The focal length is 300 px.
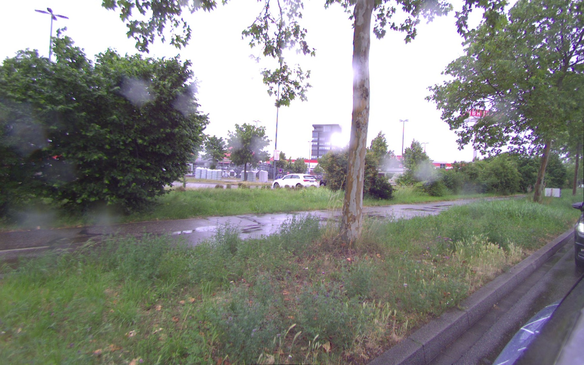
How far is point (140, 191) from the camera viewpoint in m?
8.55

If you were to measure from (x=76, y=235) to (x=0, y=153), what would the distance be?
9.22 ft

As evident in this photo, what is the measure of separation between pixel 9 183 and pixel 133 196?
2.77 metres

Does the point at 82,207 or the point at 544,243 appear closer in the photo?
the point at 544,243

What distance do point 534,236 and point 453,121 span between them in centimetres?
1144

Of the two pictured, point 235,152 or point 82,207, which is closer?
point 82,207

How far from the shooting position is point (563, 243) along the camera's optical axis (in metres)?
7.00

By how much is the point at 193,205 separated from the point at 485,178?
31646mm

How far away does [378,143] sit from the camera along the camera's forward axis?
32.9 m

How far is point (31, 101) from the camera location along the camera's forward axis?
6.99 metres

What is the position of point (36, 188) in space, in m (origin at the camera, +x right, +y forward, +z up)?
(-6.41, 7.68, -0.23)

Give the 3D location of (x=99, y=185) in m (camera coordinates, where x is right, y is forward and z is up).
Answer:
(-4.96, 7.94, -0.15)

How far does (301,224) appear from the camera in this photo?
6969 mm

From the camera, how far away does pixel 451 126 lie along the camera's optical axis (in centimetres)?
1711

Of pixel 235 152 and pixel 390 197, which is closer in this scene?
pixel 390 197

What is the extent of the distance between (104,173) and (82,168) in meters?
0.58

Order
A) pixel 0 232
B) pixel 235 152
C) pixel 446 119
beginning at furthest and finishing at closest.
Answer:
pixel 235 152, pixel 446 119, pixel 0 232

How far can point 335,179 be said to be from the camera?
18.2 m

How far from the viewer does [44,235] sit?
21.0 feet

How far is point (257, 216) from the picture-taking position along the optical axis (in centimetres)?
1145

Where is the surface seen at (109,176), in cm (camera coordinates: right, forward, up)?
(-488, 823, 8)

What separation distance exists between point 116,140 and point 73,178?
2072 millimetres

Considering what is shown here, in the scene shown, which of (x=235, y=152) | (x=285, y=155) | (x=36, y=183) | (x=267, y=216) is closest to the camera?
(x=36, y=183)
